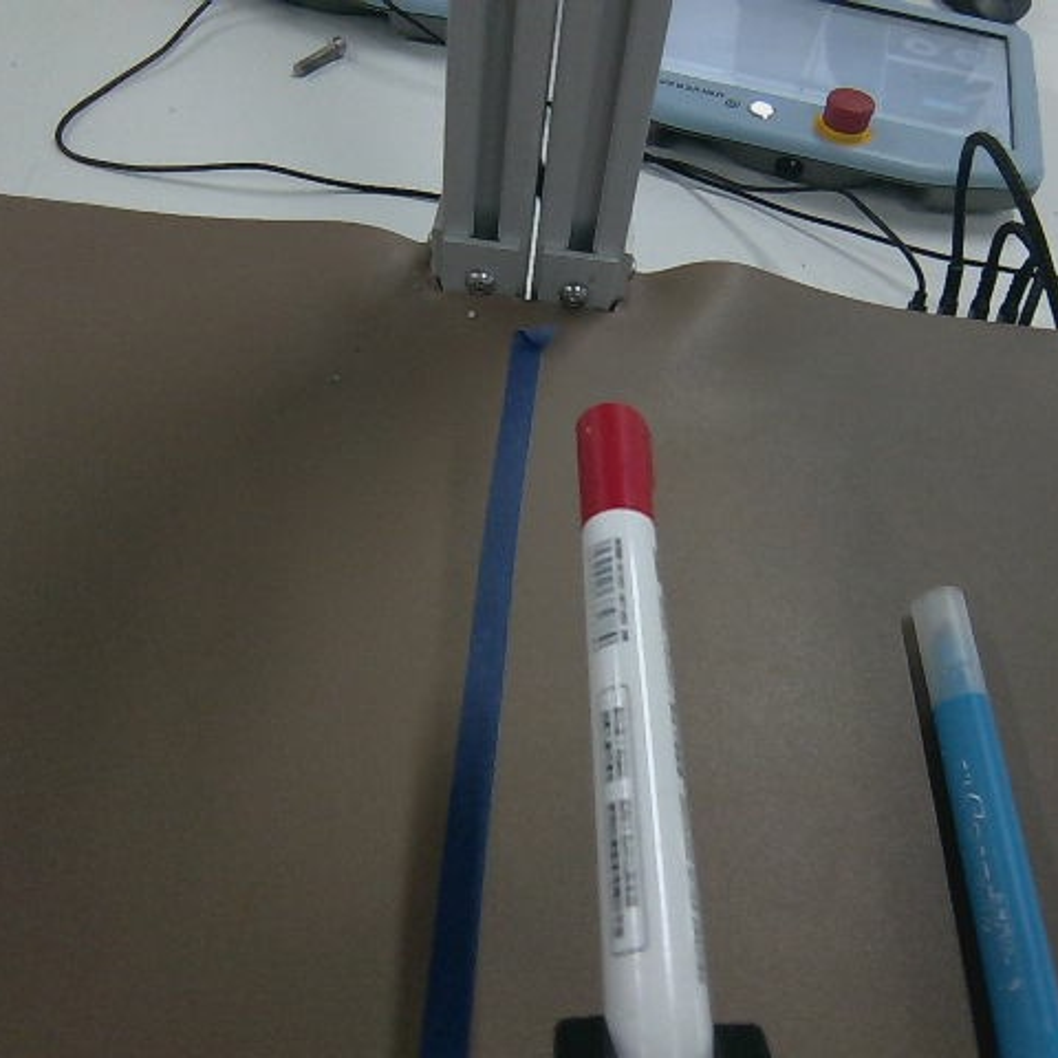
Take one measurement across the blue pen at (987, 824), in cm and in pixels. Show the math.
Actual span ~ 1.5 cm
Edge pixels: (957, 831), (1017, 819)
Apparent span = sqrt((1017 - 957)**2 + (831 - 819)**2) = 61 px
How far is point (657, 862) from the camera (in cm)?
15.4
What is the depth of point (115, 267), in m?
0.354
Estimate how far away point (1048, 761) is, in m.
0.279
